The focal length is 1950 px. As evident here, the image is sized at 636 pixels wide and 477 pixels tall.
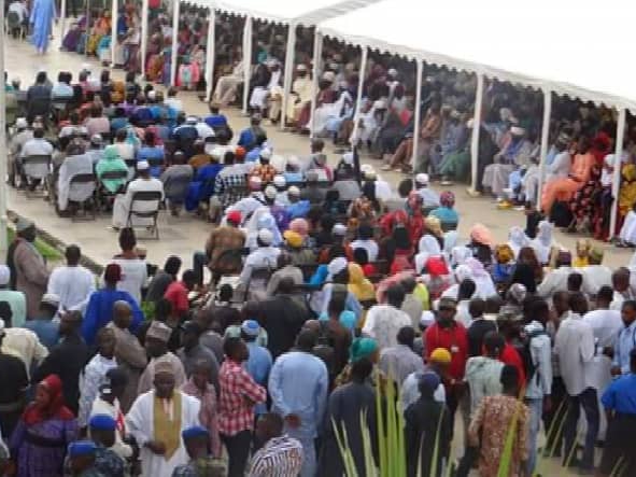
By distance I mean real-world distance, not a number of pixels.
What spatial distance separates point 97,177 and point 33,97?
457 cm

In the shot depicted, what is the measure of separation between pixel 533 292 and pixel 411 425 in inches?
161

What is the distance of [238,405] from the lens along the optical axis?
13221mm

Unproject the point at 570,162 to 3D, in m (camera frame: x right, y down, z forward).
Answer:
(3.23, -0.98, 24.83)

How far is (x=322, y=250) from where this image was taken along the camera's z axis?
58.9 feet

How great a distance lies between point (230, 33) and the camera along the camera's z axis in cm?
3410

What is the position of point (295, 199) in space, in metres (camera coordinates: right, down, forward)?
(-0.24, -0.41, 20.56)

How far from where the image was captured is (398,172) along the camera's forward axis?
27.5m

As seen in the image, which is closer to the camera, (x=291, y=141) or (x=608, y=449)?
(x=608, y=449)

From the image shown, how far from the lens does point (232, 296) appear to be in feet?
55.3

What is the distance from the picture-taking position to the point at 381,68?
29.8 meters

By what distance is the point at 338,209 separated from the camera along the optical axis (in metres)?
20.8

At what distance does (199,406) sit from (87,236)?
10.6 meters

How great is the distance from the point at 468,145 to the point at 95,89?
17.4 ft

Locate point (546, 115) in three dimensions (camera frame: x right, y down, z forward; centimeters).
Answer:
(285, -153, 2432)

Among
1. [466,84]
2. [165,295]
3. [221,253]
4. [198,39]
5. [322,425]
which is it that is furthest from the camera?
[198,39]

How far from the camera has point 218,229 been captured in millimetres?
19332

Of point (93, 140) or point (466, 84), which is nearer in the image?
point (93, 140)

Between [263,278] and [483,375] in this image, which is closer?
[483,375]

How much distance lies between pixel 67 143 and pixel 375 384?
37.3ft

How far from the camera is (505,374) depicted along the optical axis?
12.7m

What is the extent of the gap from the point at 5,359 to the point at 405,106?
1600 cm

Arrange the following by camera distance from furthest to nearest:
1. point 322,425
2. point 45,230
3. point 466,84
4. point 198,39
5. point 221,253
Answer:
1. point 198,39
2. point 466,84
3. point 45,230
4. point 221,253
5. point 322,425
